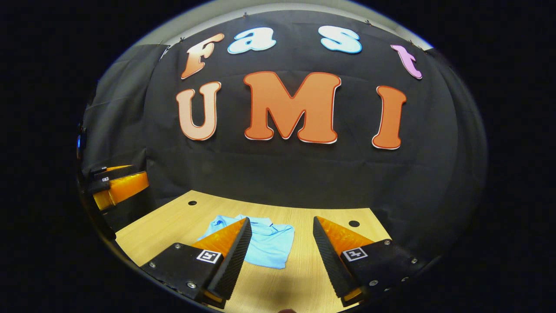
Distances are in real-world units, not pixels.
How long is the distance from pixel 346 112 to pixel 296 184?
0.38 m

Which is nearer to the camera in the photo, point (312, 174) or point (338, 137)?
point (338, 137)

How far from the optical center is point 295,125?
47.9 centimetres

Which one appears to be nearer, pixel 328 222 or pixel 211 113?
pixel 328 222

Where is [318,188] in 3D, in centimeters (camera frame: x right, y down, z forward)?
(16.6, 13.5, 56.0)

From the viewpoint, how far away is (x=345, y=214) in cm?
53.5

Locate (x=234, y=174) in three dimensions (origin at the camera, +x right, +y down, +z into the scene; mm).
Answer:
(-203, 75, 613)

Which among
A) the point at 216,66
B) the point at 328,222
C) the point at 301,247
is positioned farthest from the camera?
the point at 216,66

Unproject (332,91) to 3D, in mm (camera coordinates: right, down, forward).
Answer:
(187, -277, 411)

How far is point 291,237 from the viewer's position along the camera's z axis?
418 mm

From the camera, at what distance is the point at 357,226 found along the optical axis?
0.44 m

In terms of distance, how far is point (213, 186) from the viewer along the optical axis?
0.68 meters

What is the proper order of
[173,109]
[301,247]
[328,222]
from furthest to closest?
[173,109] > [301,247] > [328,222]

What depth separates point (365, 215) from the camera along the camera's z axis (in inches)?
19.81

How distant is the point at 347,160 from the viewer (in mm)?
487

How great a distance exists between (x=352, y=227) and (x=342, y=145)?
1.220ft

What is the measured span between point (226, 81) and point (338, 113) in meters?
0.47

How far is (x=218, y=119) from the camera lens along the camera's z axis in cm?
52.3

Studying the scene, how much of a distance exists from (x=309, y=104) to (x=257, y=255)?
0.58 meters

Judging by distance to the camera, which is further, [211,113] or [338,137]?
[211,113]

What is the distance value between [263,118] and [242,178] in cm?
31.2

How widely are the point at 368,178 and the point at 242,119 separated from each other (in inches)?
22.85

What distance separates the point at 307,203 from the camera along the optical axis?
0.60m
